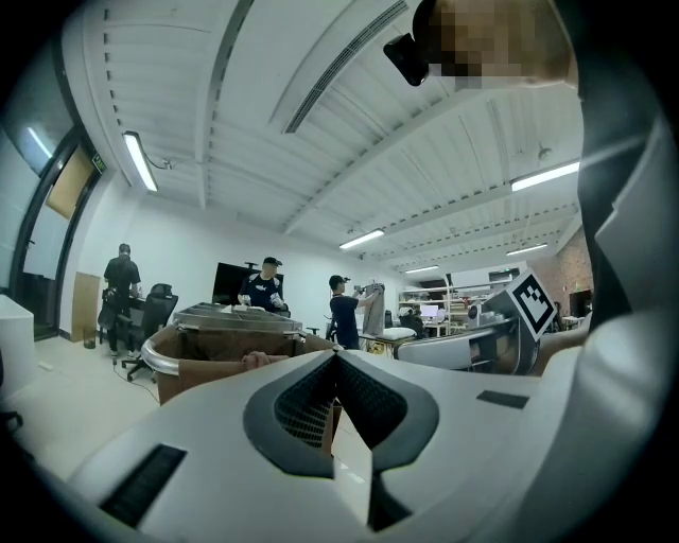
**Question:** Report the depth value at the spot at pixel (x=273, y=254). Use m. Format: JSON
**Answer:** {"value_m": 3.55}

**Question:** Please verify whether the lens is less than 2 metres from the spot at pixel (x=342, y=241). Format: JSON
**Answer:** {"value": false}

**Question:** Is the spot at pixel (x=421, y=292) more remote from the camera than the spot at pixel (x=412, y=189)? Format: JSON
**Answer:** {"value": true}

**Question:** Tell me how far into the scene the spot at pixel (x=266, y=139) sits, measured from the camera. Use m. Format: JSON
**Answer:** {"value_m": 1.54}

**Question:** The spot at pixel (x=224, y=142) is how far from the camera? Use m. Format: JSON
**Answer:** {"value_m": 1.48}

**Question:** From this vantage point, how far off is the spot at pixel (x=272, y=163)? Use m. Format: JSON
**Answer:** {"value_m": 1.95}

